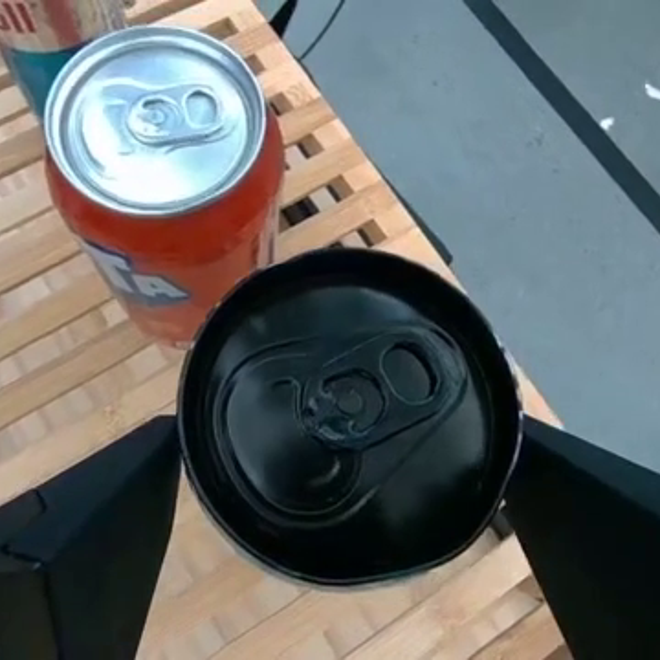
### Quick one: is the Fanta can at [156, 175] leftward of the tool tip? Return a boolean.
true

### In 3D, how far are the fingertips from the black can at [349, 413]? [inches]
0.7

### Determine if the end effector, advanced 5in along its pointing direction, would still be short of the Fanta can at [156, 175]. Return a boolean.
false

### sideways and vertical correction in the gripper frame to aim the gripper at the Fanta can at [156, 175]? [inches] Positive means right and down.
(-1.7, -1.6)

